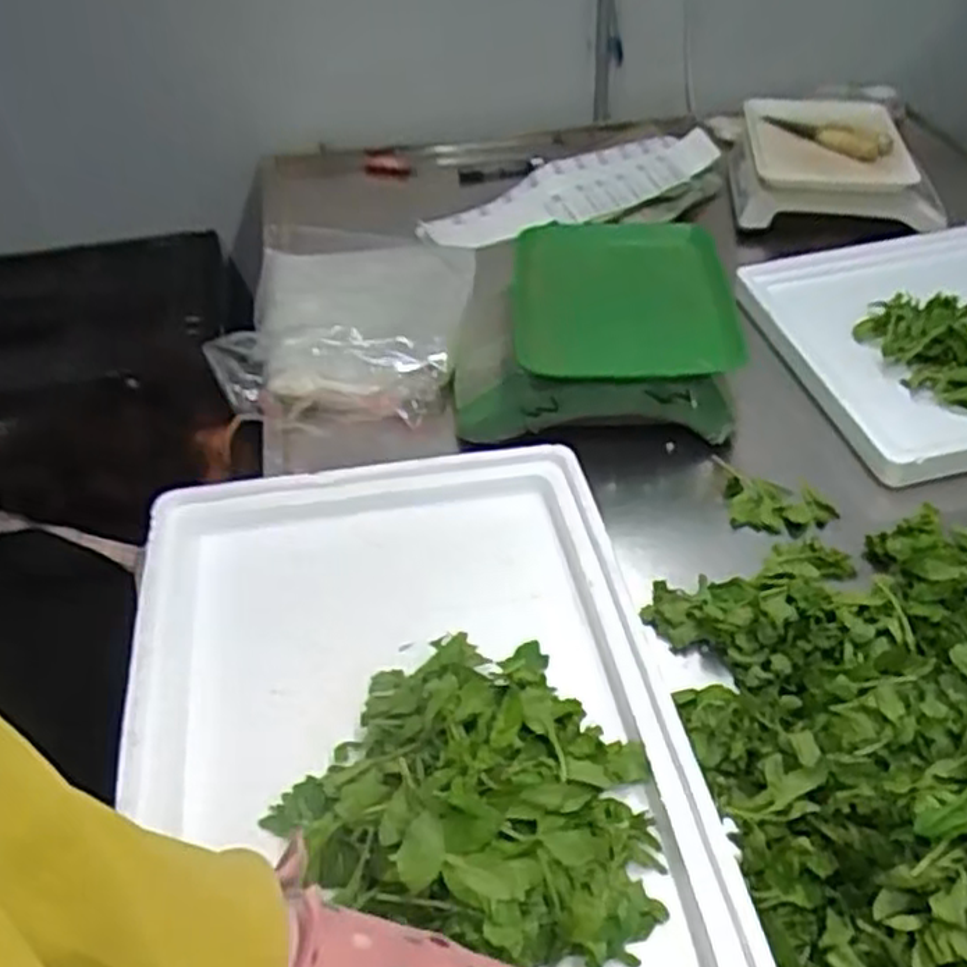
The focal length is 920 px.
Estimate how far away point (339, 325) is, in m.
1.002
